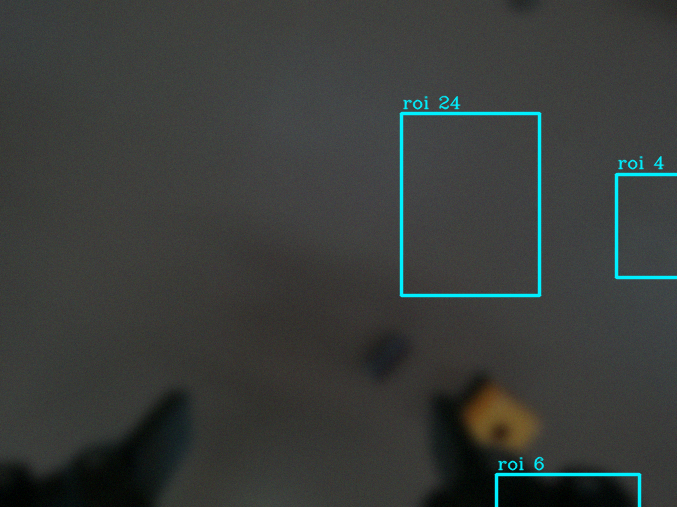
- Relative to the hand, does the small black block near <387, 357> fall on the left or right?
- Right
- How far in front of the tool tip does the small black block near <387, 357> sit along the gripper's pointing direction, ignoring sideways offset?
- 341mm
